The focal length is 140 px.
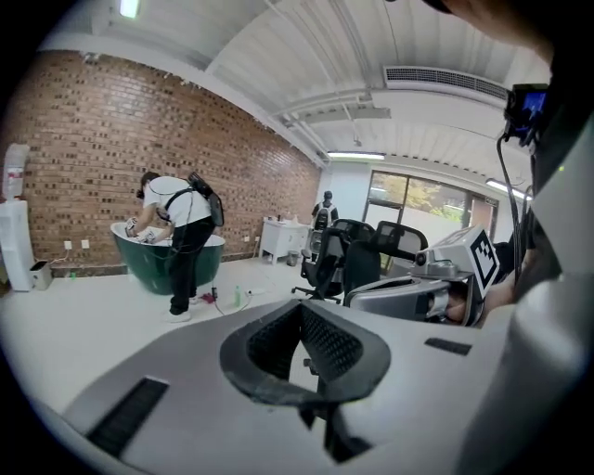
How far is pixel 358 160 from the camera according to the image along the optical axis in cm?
337.8

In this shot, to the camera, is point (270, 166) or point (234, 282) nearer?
point (234, 282)

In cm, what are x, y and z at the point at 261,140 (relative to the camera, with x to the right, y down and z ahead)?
(-65.9, -157.3, 215.6)

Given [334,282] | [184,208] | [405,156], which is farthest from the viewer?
[405,156]

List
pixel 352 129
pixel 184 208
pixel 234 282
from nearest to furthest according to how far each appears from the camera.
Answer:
pixel 184 208, pixel 234 282, pixel 352 129

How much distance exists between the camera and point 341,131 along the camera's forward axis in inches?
99.27

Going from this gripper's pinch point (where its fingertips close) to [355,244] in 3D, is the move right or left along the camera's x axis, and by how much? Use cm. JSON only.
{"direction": "right", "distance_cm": 29.5}

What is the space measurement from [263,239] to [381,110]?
3.060m

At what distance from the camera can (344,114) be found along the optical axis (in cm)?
192.0

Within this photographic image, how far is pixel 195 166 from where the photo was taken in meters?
1.480

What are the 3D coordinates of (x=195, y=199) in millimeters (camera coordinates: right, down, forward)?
(-759, -226, 880)

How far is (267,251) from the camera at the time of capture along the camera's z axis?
264.5 cm

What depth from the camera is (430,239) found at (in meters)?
2.821

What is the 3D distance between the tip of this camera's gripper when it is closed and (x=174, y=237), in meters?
1.129

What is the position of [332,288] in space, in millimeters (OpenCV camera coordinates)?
(353, 605, 1397)

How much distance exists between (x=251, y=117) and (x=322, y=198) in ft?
9.093

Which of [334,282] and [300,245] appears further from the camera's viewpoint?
[300,245]

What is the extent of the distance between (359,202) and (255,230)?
9.005 ft

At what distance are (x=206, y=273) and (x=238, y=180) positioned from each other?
4.755ft

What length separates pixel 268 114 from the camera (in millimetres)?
1982

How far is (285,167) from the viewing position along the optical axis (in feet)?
9.153

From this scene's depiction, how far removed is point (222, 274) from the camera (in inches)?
72.09

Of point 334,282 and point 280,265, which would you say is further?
point 280,265

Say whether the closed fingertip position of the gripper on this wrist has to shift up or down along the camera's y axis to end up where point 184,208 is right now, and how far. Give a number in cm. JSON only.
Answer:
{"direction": "up", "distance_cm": 21.2}

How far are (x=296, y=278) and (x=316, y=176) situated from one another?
285.2 cm

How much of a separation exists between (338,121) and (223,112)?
1835 millimetres

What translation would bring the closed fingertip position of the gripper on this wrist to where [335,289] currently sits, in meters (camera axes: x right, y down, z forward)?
(0.377, 0.575, 1.288)
